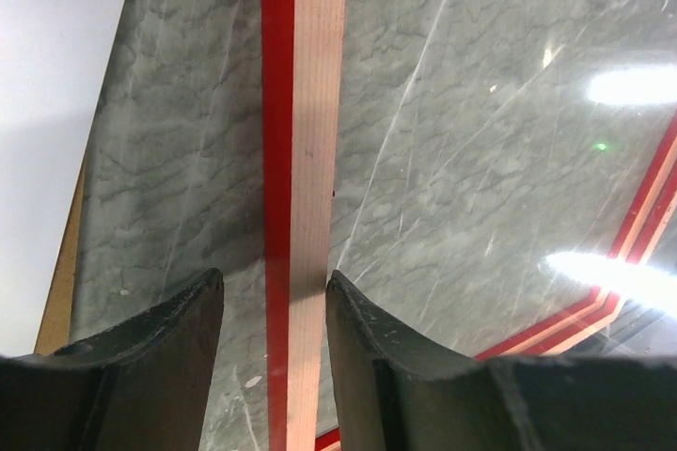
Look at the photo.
- the wood strip located at (54,331) offset left or right: left 2.7 inches
- depth at the wood strip located at (54,331): 5.0 inches
